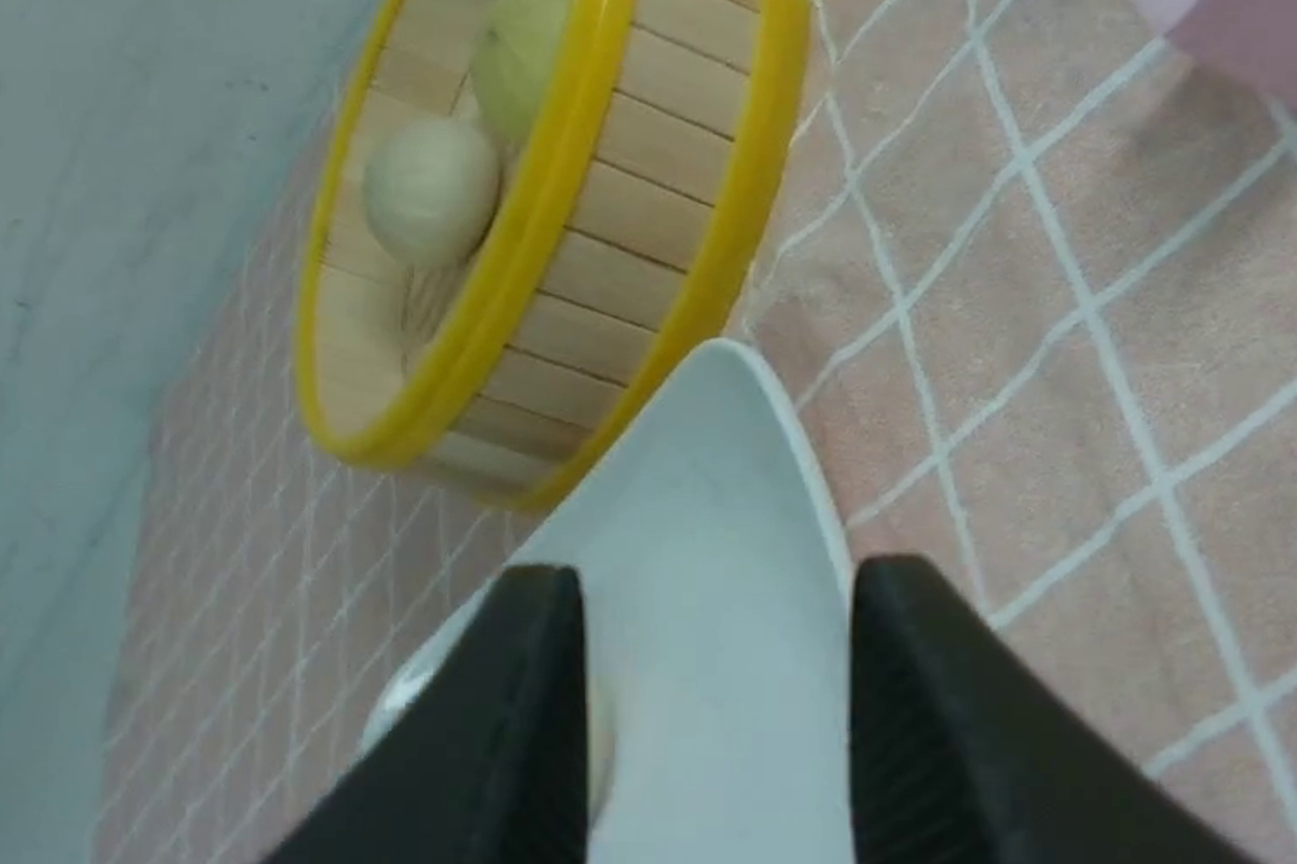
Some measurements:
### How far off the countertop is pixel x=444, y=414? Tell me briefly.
Its height is 0.05 meters.

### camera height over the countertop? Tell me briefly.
It's 0.20 meters up.

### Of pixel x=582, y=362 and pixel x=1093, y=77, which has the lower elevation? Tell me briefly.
It's pixel x=1093, y=77.

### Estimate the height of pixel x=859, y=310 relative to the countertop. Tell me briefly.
It's 0.00 meters up.

